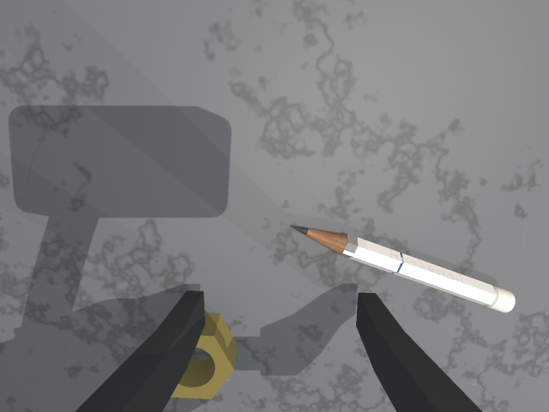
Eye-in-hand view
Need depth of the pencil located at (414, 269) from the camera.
Looks like 13.7 centimeters.
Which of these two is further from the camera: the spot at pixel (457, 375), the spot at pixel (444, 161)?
That would be the spot at pixel (457, 375).
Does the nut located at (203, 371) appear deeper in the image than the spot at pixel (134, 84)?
yep
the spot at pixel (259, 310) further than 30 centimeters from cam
nope
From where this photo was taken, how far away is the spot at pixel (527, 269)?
It's about 14.9 centimeters away.
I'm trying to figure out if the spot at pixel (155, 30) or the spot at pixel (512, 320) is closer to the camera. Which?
The spot at pixel (155, 30) is closest.
